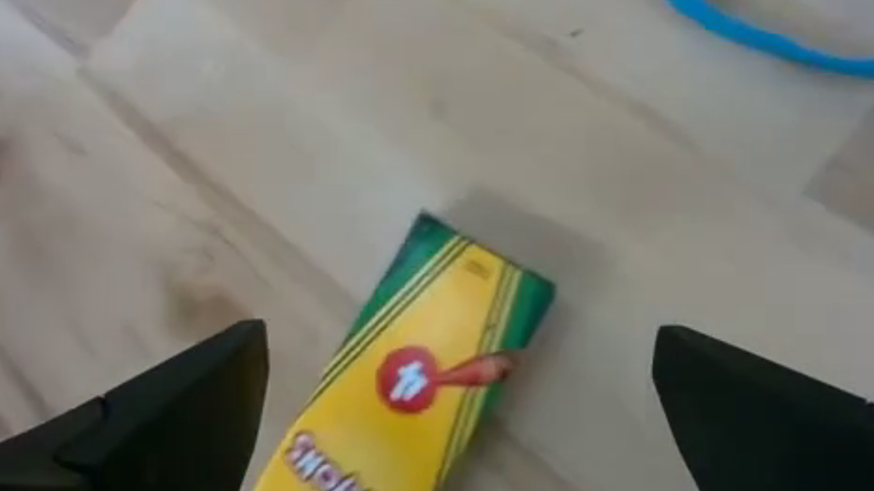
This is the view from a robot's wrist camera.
Euclidean distance, fingertips → the yellow-and-green crayon packet at 391,407? (Unit: millimeters) Just the number.
Answer:
34
